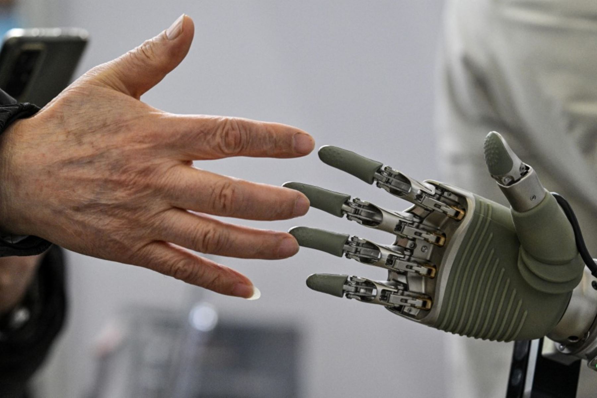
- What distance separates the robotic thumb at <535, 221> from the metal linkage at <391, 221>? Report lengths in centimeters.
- ~7.6 centimetres
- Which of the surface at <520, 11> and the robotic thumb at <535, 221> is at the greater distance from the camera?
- The surface at <520, 11>
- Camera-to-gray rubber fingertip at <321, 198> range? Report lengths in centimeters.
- ~51.4 centimetres
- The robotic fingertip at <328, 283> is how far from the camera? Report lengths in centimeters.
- ~51.5 centimetres
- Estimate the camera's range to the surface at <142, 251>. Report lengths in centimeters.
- ~52.1 centimetres
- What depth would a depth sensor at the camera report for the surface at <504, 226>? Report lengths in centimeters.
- ~52.1 centimetres
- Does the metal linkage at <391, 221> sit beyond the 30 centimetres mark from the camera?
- Yes
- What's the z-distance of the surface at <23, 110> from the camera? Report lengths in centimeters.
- ~54.0 centimetres
